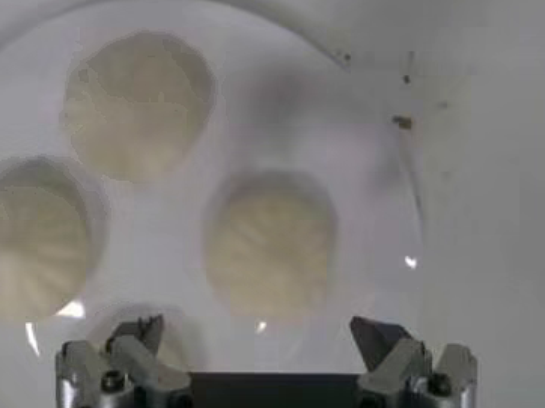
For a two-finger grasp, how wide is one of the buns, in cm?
9.4
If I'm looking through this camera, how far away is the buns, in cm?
30.0
